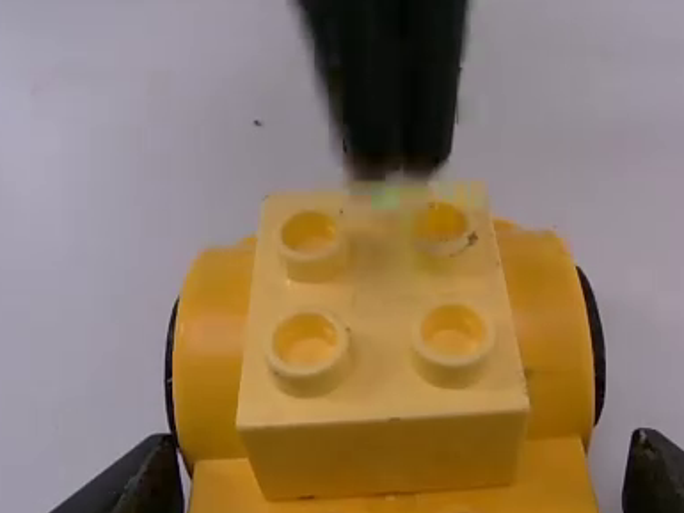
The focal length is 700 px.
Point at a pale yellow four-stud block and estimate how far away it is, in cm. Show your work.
Pixel: (384, 455)
Opposite edges: (243, 348), (515, 329)
Span in the image = sqrt((515 - 243)^2 + (348 - 329)^2) = 273 px
True span: about 3.1 cm
Depth = focal length * true span / span in the image = 700 * 3.1 / 273 = 7.9 cm
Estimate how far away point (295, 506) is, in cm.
8.5
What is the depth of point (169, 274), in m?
0.141
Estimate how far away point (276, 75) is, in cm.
18.9
